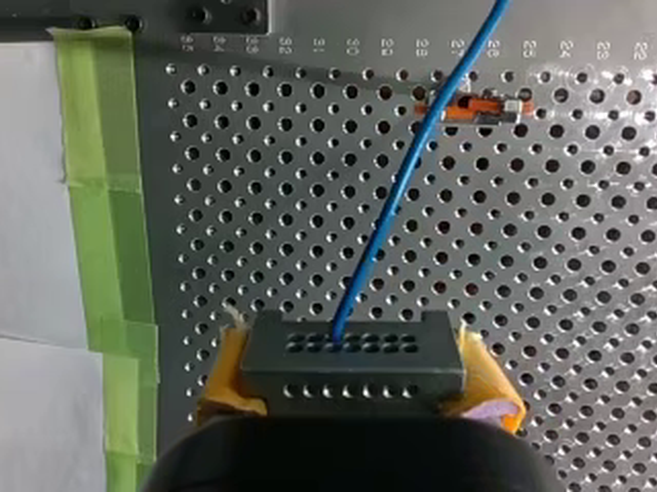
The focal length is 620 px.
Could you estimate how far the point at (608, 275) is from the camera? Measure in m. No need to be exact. The camera sees the point at (608, 275) at a depth of 0.38 metres.
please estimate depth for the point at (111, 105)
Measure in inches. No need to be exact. From where the picture was taken, the point at (111, 105) is about 16 inches away.
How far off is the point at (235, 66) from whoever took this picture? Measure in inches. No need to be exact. The point at (235, 66) lies at roughly 15 inches from the camera.
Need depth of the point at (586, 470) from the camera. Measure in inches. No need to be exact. The distance between the lens and the point at (586, 470) is 16 inches.
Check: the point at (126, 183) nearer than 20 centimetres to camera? no
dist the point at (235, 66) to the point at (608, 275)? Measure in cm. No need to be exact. From the point at (235, 66) to the point at (608, 275) it is 26 centimetres.
